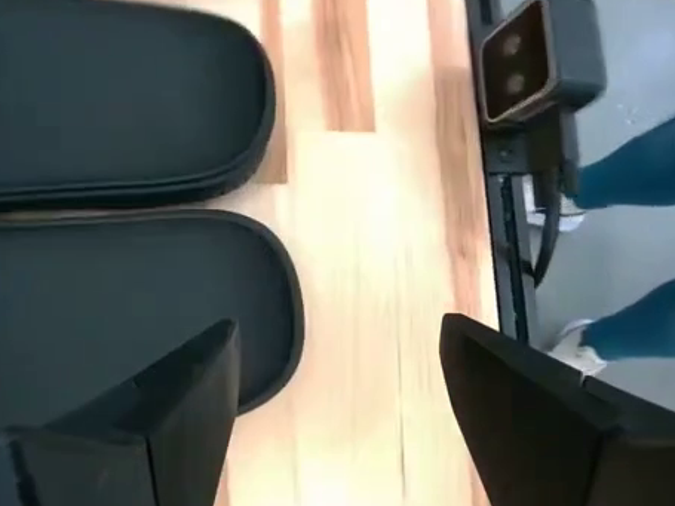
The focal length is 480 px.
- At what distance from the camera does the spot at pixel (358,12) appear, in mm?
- approx. 243 millimetres
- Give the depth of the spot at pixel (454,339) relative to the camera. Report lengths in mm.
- approx. 100 millimetres
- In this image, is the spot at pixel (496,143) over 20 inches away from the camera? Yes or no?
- no
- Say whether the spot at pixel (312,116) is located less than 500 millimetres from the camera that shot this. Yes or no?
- yes
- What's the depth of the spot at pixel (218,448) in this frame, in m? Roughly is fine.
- approx. 0.08 metres
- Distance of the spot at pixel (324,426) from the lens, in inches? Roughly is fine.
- approx. 8 inches
